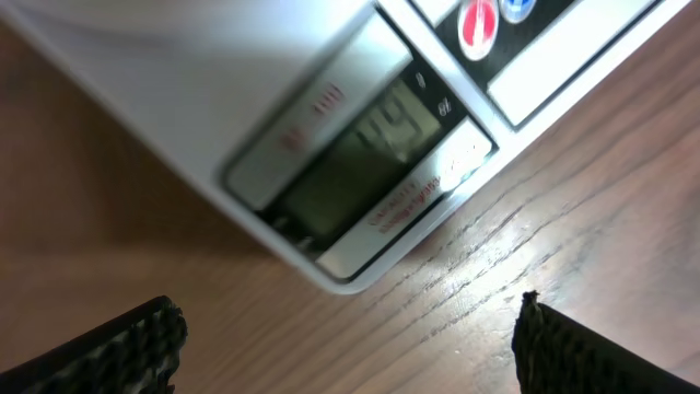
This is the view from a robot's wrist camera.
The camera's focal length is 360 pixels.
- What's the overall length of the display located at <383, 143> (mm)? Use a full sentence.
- The overall length of the display located at <383, 143> works out to 51 millimetres.
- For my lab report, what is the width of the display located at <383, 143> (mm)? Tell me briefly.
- The display located at <383, 143> is approximately 21 millimetres in width.
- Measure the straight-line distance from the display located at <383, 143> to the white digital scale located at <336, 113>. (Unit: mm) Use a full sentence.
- Measured point to point, the display located at <383, 143> and the white digital scale located at <336, 113> are 17 millimetres apart.
